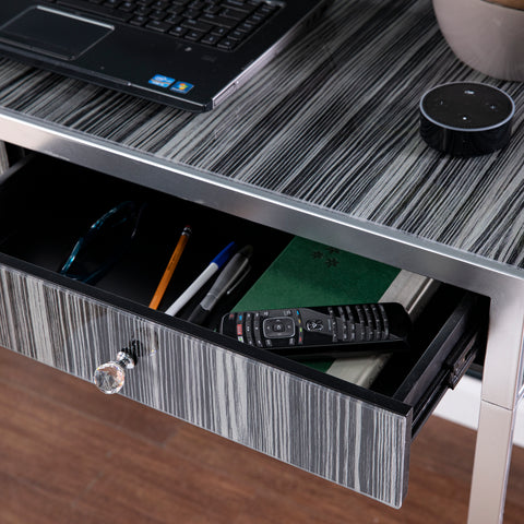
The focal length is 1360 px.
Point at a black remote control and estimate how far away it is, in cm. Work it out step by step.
Position in the image: (323, 331)
Edge pixels: (221, 331), (411, 326)
Size in pixels = sqrt((411 - 221)**2 + (331 - 326)**2) = 190 px
True size ~ 16.7 cm
Depth = focal length * true size / size in pixels = 1360 * 16.7 / 190 = 119.5 cm
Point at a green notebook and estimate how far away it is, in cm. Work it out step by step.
Position in the image: (318, 281)
Edge pixels: (243, 296), (399, 272)
Size in pixels = sqrt((399 - 243)**2 + (296 - 272)**2) = 158 px
True size ~ 14.9 cm
Depth = focal length * true size / size in pixels = 1360 * 14.9 / 158 = 128.3 cm
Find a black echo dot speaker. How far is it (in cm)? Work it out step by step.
Position in the image: (466, 118)
Edge pixels: (420, 117), (511, 119)
Size in pixels = sqrt((511 - 420)**2 + (119 - 117)**2) = 91 px
True size ~ 7.9 cm
Depth = focal length * true size / size in pixels = 1360 * 7.9 / 91 = 118.1 cm
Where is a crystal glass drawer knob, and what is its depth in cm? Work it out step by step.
Position in the image: (114, 373)
Edge pixels: (99, 389), (130, 355)
Size in pixels = sqrt((130 - 99)**2 + (389 - 355)**2) = 46 px
True size ~ 4.0 cm
Depth = focal length * true size / size in pixels = 1360 * 4.0 / 46 = 118.3 cm
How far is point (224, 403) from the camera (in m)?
1.176
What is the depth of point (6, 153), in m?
1.404
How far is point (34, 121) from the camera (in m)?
1.258
